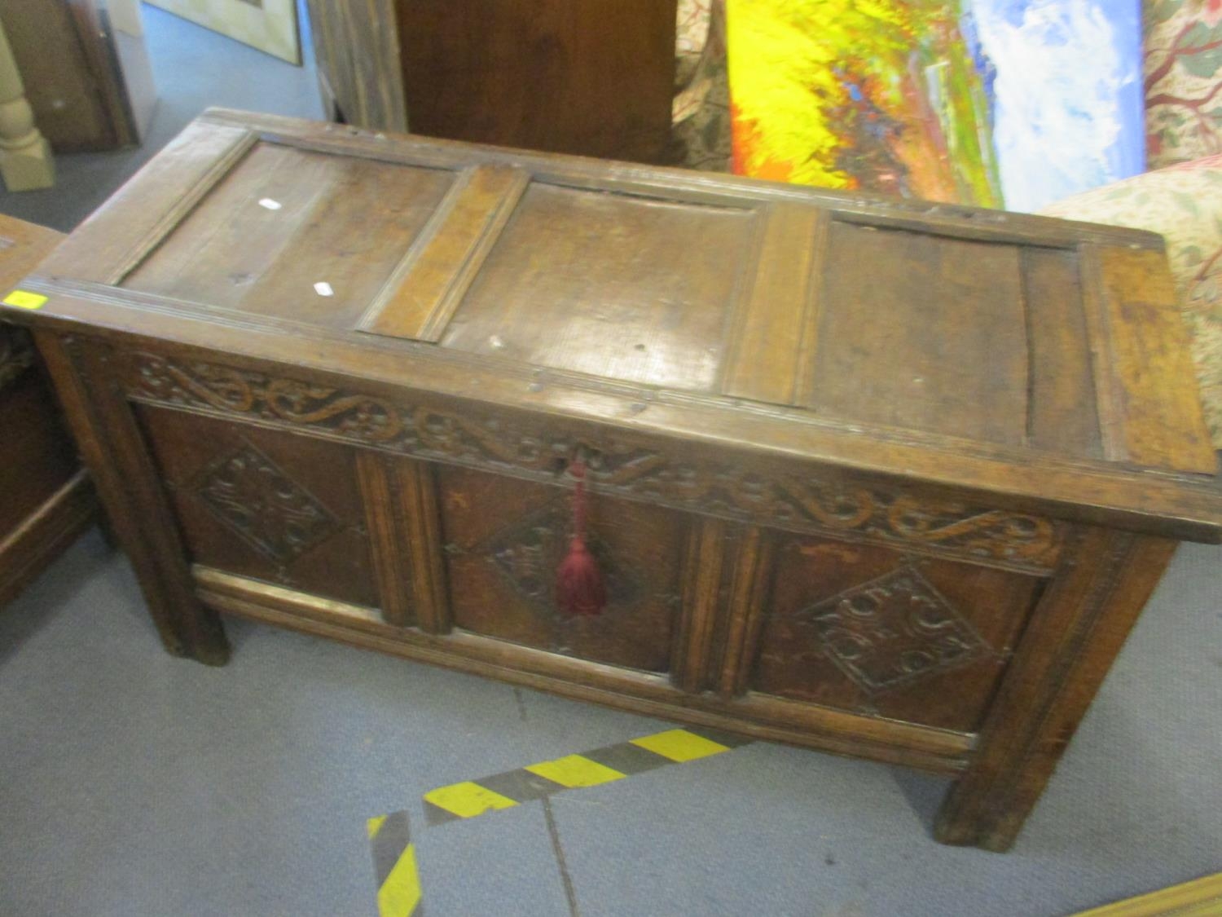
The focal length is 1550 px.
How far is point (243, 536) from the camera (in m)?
1.86
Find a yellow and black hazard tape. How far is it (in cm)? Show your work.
Location: (573, 772)
Opposite edges: (424, 808), (749, 740)
Size in pixels = √((749 - 424)² + (808 - 740)²) = 332 px
Actual size ≈ 41.6 cm
Depth = focal length · actual size / size in pixels = 1550 · 41.6 / 332 = 194.2 cm
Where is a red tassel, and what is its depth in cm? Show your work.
Location: (579, 562)
Opposite edges: (577, 461), (582, 614)
Size in pixels = √((582 - 577)² + (614 - 461)²) = 153 px
Actual size ≈ 16.6 cm
Depth = focal length · actual size / size in pixels = 1550 · 16.6 / 153 = 168.2 cm
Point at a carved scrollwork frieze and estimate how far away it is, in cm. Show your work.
Location: (608, 464)
Opposite edges: (132, 376), (1056, 552)
Size in pixels = √((1056 - 132)² + (552 - 376)²) = 941 px
Actual size ≈ 97.9 cm
Depth = focal length · actual size / size in pixels = 1550 · 97.9 / 941 = 161.3 cm
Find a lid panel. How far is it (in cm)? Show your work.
Location: (296, 236)
Opposite edges: (125, 280), (445, 192)
Size in pixels = √((445 - 125)² + (280 - 192)²) = 332 px
Actual size ≈ 37.9 cm
Depth = focal length · actual size / size in pixels = 1550 · 37.9 / 332 = 176.9 cm
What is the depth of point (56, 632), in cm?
208.5
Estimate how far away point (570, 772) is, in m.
1.95
